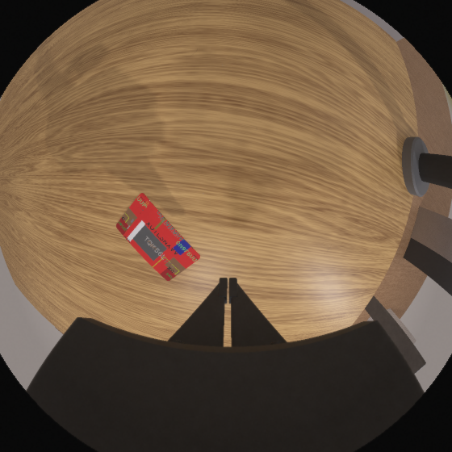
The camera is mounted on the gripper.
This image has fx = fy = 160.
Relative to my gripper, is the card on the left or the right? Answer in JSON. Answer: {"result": "left"}
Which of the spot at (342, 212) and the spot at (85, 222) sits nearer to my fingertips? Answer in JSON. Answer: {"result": "spot at (342, 212)"}
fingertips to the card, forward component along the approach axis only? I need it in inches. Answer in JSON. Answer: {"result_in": 1.6}
